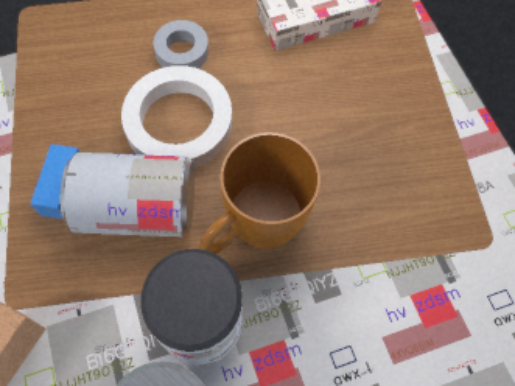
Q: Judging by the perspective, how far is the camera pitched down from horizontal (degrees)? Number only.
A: 68
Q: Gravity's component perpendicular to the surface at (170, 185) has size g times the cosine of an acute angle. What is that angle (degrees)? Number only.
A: 8
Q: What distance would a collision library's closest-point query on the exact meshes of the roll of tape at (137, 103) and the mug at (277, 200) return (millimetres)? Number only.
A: 41
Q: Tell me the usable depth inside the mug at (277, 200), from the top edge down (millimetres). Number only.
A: 86
